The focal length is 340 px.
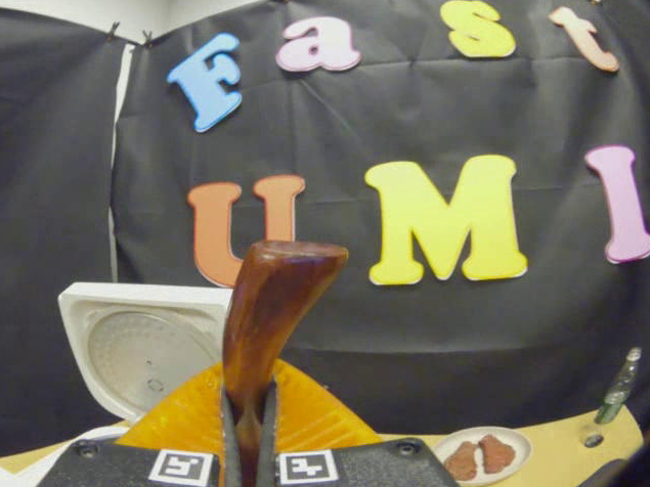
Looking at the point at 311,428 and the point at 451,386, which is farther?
the point at 451,386

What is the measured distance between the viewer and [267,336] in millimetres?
103

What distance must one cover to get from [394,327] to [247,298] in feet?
2.133

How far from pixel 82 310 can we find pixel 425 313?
0.638 m

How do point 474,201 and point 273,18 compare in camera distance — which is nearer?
point 474,201

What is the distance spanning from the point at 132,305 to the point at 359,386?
21.85 inches

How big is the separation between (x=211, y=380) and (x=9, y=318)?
90.4 cm

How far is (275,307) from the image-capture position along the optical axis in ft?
0.323

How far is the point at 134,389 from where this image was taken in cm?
36.7

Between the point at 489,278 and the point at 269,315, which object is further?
the point at 489,278

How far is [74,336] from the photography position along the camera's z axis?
13.04 inches

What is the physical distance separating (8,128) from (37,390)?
89.8 centimetres

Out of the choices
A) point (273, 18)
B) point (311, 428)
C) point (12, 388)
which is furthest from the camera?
point (273, 18)

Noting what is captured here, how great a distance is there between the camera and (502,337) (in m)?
0.626

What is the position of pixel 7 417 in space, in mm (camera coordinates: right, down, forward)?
(-845, 609, 462)

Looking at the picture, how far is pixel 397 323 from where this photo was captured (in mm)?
692

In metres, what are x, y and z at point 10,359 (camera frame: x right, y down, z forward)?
(-0.819, 0.388, 0.528)

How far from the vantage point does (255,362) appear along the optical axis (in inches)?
4.14

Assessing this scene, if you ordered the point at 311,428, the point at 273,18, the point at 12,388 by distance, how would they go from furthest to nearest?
the point at 273,18 → the point at 12,388 → the point at 311,428

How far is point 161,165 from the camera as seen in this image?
87.7 cm

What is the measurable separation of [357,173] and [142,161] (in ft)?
2.163

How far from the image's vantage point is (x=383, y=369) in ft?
2.245

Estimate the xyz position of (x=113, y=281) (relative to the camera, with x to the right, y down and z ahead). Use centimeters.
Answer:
(-63.8, 14.2, 84.7)
